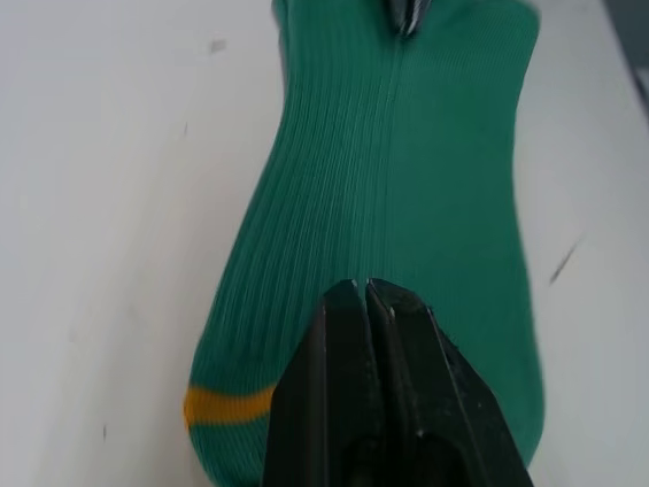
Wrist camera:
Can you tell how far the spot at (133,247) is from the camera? The spot at (133,247) sits about 13.7 centimetres away.
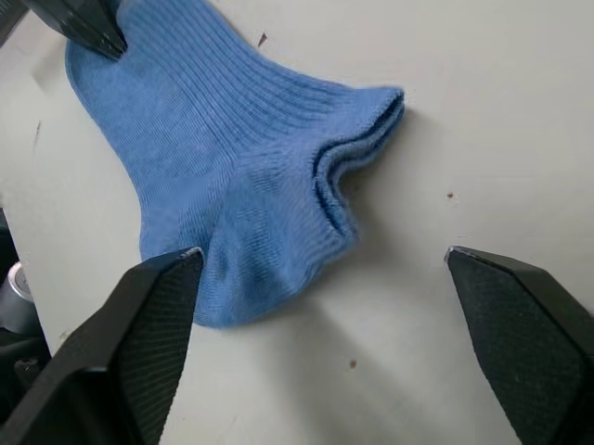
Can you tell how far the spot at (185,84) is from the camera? The spot at (185,84) sits about 16.0 centimetres away.
